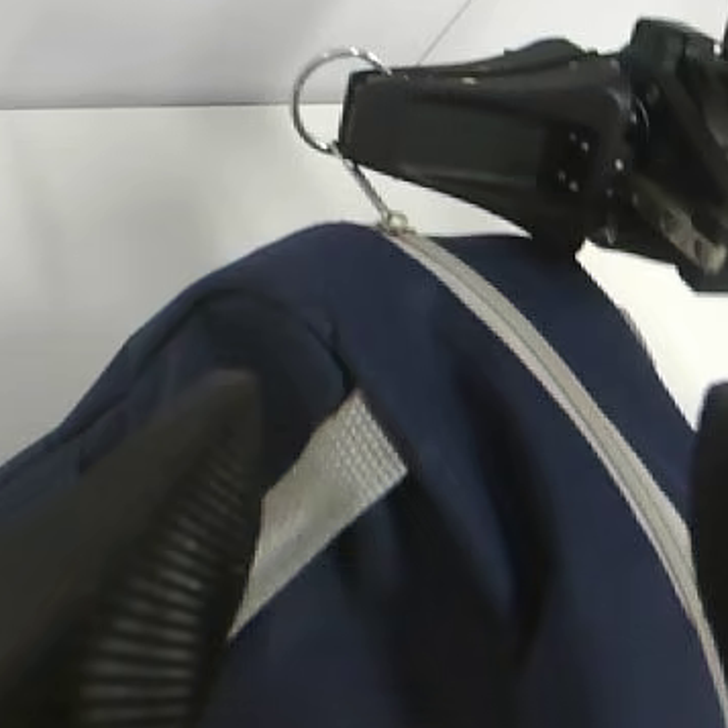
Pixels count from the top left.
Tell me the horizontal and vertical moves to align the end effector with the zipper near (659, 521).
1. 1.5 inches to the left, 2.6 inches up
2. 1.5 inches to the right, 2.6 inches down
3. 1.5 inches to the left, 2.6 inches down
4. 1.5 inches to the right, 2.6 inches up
2
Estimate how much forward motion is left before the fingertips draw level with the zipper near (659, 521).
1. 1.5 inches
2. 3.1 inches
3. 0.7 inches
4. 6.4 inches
2
